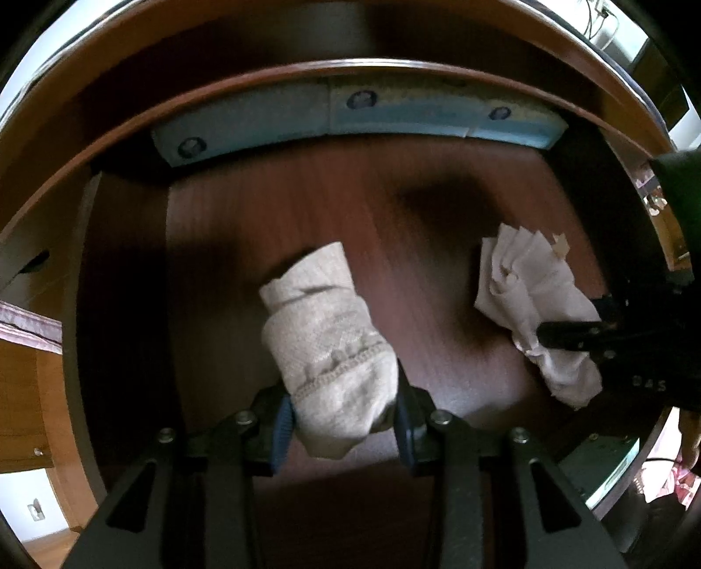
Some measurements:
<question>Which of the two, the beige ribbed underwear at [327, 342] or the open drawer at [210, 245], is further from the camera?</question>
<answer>Comparing the open drawer at [210, 245] and the beige ribbed underwear at [327, 342], the more distant object is the open drawer.</answer>
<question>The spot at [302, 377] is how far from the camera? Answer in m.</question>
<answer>The depth of the spot at [302, 377] is 0.086 m.</answer>
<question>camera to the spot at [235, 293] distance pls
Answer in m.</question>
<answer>The spot at [235, 293] appears at a camera distance of 0.147 m.</answer>
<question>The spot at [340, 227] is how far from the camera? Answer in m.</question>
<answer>The spot at [340, 227] has a depth from the camera of 0.164 m.</answer>
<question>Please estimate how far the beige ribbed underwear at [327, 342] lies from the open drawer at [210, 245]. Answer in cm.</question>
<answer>The beige ribbed underwear at [327, 342] and the open drawer at [210, 245] are 11.3 cm apart.</answer>
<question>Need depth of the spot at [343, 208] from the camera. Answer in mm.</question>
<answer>The camera sees the spot at [343, 208] at a depth of 169 mm.</answer>
